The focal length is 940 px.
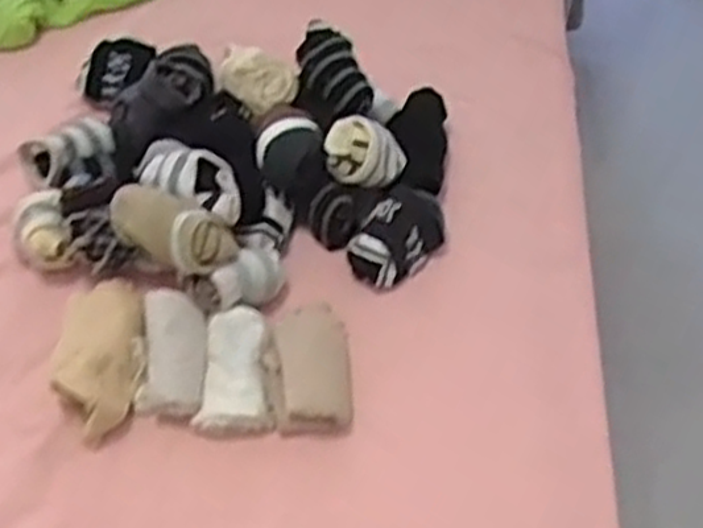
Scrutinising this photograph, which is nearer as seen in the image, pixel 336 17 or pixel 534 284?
pixel 534 284

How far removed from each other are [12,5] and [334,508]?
638 mm

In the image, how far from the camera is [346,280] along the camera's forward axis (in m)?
0.850

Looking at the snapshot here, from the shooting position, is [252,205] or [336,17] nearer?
[252,205]

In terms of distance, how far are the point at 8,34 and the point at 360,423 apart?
574mm

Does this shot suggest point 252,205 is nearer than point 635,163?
Yes

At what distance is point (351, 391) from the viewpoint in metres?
0.779

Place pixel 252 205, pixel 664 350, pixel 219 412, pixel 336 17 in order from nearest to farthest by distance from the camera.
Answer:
pixel 219 412 → pixel 252 205 → pixel 336 17 → pixel 664 350

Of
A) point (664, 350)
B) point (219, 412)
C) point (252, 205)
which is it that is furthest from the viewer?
point (664, 350)

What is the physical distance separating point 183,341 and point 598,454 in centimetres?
35.4

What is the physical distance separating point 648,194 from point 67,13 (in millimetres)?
1254

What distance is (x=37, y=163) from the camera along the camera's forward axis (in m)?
0.894

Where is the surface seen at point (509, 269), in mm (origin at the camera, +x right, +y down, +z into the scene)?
(148, 6, 883)

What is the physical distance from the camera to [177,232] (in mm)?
771

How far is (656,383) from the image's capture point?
6.139 feet

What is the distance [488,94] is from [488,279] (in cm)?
25.3

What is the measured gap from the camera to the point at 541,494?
2.490 ft

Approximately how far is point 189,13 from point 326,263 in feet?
1.230

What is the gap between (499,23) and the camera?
1.063 metres

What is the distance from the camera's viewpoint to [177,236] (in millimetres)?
773

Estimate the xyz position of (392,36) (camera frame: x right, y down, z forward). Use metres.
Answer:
(0.046, -0.255, 1.058)

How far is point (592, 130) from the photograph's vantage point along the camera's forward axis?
189.8 cm

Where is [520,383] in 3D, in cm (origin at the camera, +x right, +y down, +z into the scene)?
(14.6, 10.3, 81.5)
